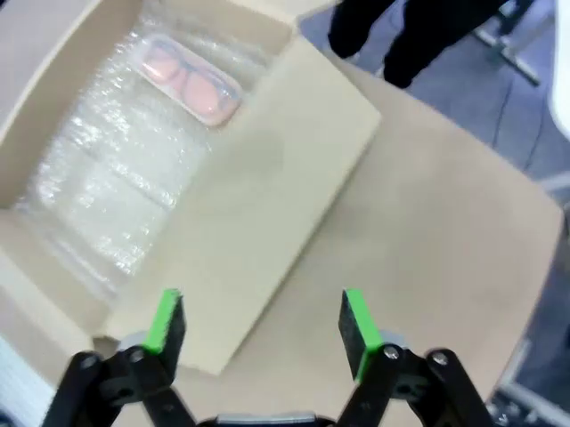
Hey, which is nearer the camera, the pink case at (186,78) or the spot at pixel (79,414)?
spot at pixel (79,414)
What depth does the camera see the spot at pixel (545,146) at? (Unit: centimeters) Number only.
131
Please tell me whether the spot at pixel (443,351) or the spot at pixel (549,155) is farther from the camera.
spot at pixel (549,155)
How far away does the spot at pixel (221,407) sit from the point where this was shot? (Unit: centimeters) Number only.
34
What's the straight distance from the pink case at (186,78) over to the spot at pixel (443,351)? (Unit: centimeters) Number only.
37
Camera-to-spot at pixel (223,33) range? (Unit: centimeters) Number only.
35
Checking: how far is the spot at pixel (134,101) from my camera right now? (Unit: centimeters) Number only.
36
